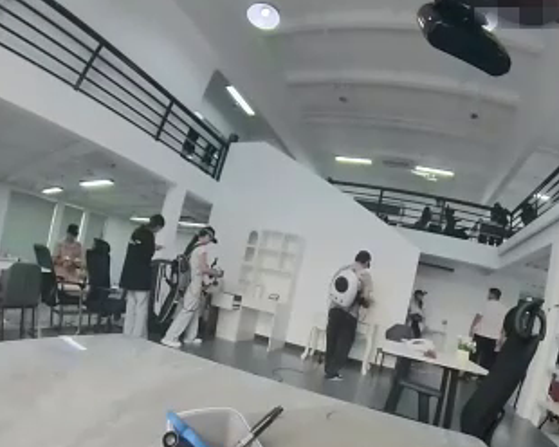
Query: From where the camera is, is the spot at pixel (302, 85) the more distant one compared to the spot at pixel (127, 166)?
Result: Yes.
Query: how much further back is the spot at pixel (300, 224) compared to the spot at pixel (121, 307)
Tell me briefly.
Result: Just about 132 centimeters.
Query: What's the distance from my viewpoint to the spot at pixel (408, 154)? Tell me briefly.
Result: Roughly 735 centimeters.
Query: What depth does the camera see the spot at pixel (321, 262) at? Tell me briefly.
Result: Roughly 415 centimeters from the viewpoint.
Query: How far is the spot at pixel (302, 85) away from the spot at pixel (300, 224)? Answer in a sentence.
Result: I'd say 404 centimeters.
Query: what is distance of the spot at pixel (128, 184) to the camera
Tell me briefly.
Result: Looks like 537 centimeters.
